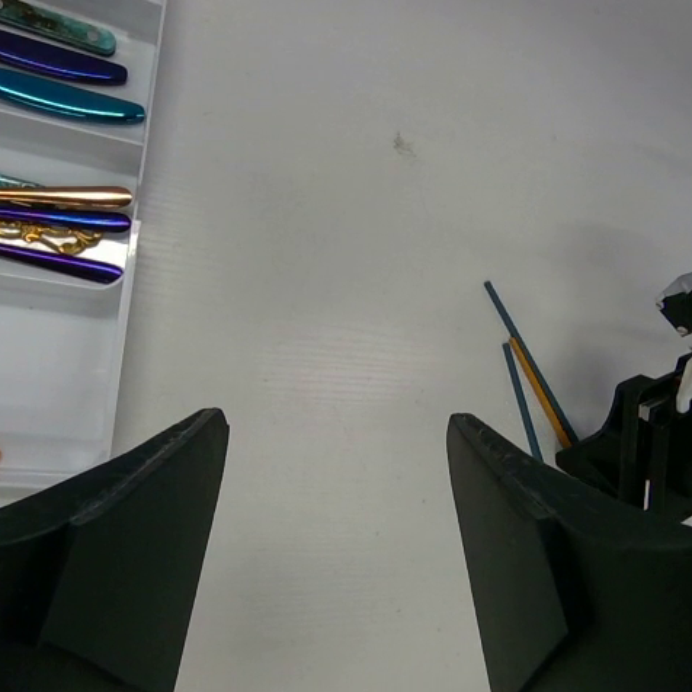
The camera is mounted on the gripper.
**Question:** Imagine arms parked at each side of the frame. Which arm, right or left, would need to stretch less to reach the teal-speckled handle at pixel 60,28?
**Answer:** left

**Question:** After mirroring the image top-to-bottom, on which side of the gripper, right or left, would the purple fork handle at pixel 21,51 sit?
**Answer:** left

